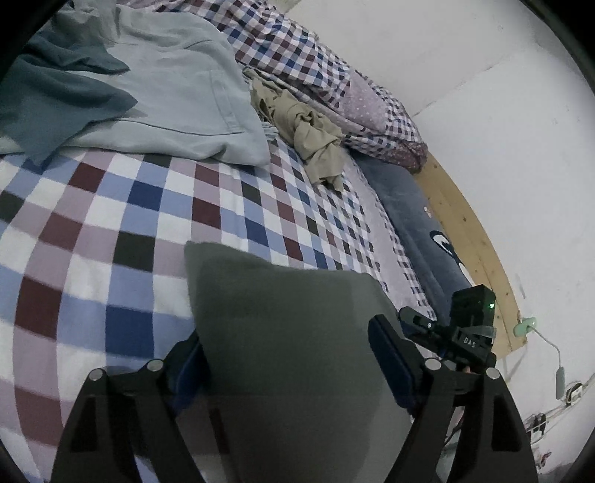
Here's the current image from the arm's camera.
Tell me whether the spot at pixel [286, 172] is closer to the camera than the spot at pixel [117, 143]. Format: JSON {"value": false}
From this vantage point, how far off is the spot at pixel [421, 296]? (Unit: inches) Format: JSON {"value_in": 25.7}
Which is more close to camera, the spot at pixel [276, 109] or the spot at pixel [163, 291]? Format: JSON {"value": "spot at pixel [163, 291]"}
For this image, determine the depth of the spot at pixel [122, 340]. (Unit: inches) Format: JSON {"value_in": 3.1}
How far is the spot at pixel [430, 167] from me, looking through this camera? (Unit: inches) Format: JSON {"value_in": 41.1}
How far off is the spot at pixel [421, 296] from the spot at pixel [276, 109]? (Unit: inches) Format: JSON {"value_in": 26.4}
